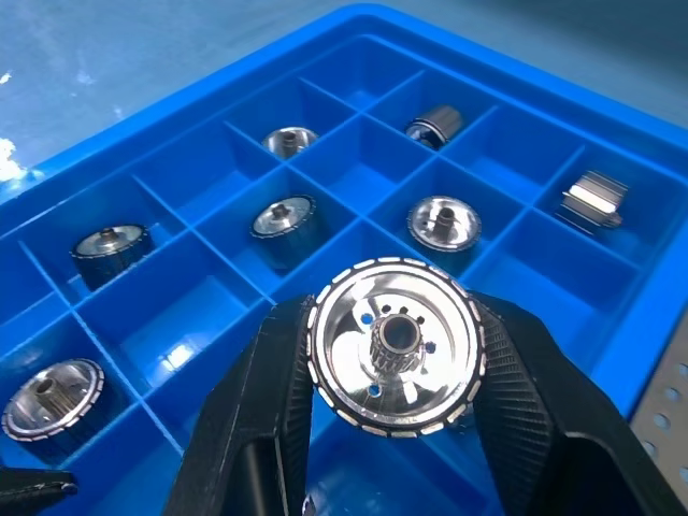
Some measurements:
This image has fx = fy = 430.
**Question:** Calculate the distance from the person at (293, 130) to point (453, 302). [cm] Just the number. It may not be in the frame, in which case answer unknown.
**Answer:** unknown

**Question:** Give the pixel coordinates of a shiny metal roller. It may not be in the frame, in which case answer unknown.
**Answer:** (392, 371)

